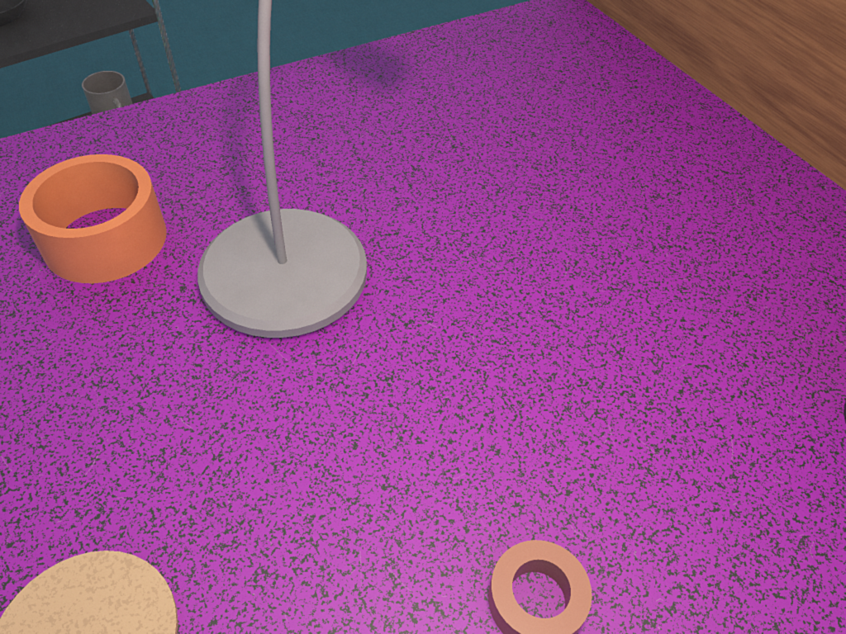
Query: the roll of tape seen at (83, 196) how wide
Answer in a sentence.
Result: To fit around the roll of tape seen at (83, 196), the fingers should spread 9.0 cm.
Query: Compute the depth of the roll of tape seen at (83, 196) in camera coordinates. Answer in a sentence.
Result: Measured from the camera, the roll of tape seen at (83, 196) is 59.6 cm away.
